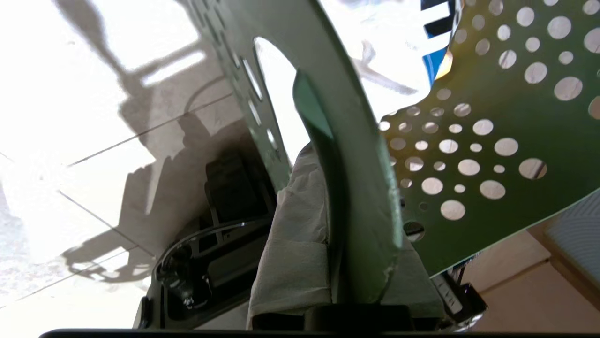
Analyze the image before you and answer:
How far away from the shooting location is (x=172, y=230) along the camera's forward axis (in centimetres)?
53.8

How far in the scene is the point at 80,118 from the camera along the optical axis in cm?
37.0

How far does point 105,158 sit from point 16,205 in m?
0.131

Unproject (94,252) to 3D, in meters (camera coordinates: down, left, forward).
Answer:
(0.140, 0.351, 0.504)

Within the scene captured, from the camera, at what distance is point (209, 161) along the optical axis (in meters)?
0.484

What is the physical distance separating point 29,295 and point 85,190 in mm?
246

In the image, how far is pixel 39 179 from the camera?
1.293ft

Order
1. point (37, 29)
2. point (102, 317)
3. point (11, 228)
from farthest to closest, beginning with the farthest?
point (102, 317)
point (11, 228)
point (37, 29)

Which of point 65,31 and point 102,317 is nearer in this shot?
point 65,31

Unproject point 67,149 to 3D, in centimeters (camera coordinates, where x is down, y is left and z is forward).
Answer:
(-2.6, 30.4, 38.6)

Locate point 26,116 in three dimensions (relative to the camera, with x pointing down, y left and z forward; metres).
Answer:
(-0.062, 0.319, 0.344)

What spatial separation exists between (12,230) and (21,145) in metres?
0.146

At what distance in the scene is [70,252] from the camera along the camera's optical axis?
483 millimetres

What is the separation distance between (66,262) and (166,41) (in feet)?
1.334

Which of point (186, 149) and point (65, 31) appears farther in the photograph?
point (186, 149)

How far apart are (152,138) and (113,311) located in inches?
17.05

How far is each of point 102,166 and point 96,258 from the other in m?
0.196

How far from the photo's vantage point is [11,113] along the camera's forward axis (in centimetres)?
33.7

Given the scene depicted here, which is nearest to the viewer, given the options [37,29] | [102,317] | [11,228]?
[37,29]

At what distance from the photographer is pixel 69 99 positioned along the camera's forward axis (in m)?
0.352

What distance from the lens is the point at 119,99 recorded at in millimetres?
375

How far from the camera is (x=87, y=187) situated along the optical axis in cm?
43.0

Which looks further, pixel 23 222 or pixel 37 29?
pixel 23 222
